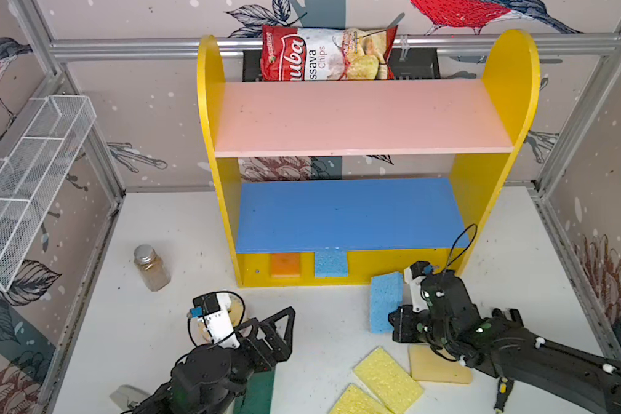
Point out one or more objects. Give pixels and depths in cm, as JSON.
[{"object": "orange rectangular sponge", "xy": [284, 266], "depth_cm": 104.5}, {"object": "black yellow screwdriver", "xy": [504, 388], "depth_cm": 85.8}, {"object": "yellow sponge", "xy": [381, 373], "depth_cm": 88.8}, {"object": "glass spice jar silver lid", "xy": [155, 272], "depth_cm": 98.3}]
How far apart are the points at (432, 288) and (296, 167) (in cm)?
63.5
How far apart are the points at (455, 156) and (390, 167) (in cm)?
25.5
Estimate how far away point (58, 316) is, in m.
1.00
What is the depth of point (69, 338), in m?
1.01
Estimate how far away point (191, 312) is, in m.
0.65
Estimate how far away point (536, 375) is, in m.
0.57
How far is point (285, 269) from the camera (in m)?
1.04
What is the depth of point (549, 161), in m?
1.21
